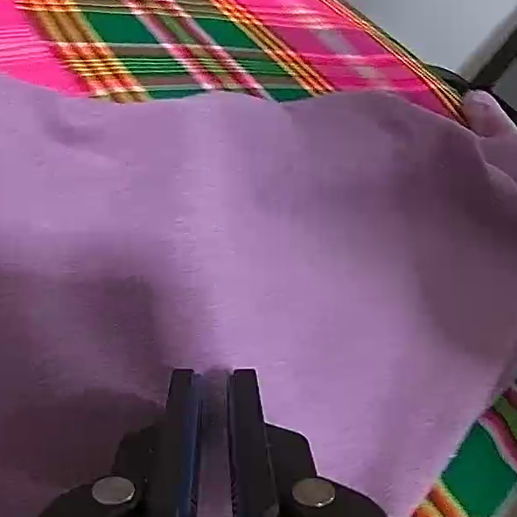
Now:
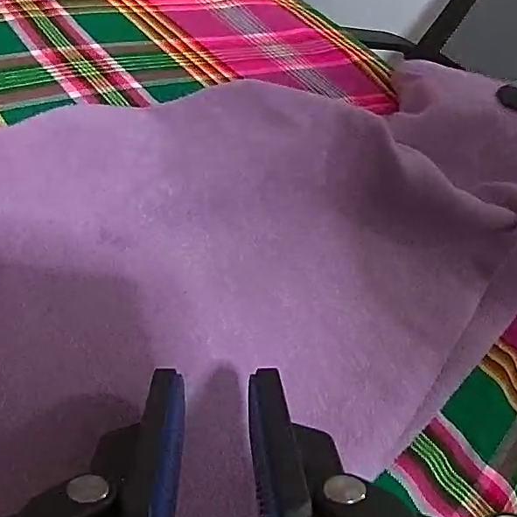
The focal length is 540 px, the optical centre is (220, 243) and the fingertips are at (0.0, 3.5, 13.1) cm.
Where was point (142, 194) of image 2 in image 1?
[278, 179]
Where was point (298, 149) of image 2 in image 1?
[409, 156]
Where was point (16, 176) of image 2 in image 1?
[185, 142]
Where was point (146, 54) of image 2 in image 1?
[260, 61]
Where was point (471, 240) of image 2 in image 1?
out of view
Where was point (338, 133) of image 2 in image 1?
[442, 146]
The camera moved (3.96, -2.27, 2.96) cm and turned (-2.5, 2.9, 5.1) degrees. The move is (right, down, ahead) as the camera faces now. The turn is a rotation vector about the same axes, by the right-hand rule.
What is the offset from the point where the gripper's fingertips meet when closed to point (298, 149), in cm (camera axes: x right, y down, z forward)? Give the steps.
In image 1: (409, 156)
Lens distortion: too large to triangulate
Depth by eye ≈ 21.0 cm
Right of the camera = (x − centre x) × depth ÷ focal length = (298 − 220) × 21.0 ÷ 540 = 3.0 cm
Down from the camera = (y − centre y) × depth ÷ focal length = (149 − 243) × 21.0 ÷ 540 = -3.7 cm
Offset = (right, down, depth) − fingertips = (3.0, -3.7, 21.0) − (0.0, 3.5, 13.1) = (3.0, -7.2, 7.9) cm
If I closed now, would that point be between the fingertips? no
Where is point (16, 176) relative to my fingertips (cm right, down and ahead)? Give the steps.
In image 1: (185, 142)
Lens distortion: too large to triangulate
Depth by eye ≈ 16.6 cm
Right of the camera ≈ -6.6 cm
Down from the camera ≈ -2.2 cm
Offset = (right, down, depth) − fingertips = (-6.6, -2.2, 16.6) − (0.0, 3.5, 13.1) = (-6.6, -5.7, 3.5) cm
If I closed now, would that point be between the fingertips? no
